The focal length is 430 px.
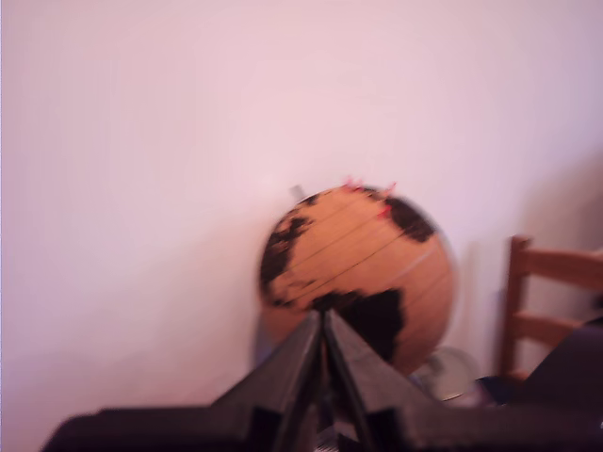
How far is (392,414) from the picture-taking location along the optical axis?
0.189ft

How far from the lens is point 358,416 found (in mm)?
80

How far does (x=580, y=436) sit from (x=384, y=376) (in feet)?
0.138

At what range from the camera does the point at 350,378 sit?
3.50 inches

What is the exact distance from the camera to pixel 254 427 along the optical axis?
0.058 m

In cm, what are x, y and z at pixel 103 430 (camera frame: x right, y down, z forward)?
(-2.6, 2.7, 5.5)

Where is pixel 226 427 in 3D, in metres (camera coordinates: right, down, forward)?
(-0.010, 0.026, 0.055)

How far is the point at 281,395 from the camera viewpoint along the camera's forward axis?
0.083 metres

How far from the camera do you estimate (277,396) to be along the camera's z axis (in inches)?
3.25

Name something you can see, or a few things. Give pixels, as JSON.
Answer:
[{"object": "orange globe", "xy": [363, 273]}]

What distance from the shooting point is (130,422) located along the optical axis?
0.186 feet

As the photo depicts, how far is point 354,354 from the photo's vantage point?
0.100 metres
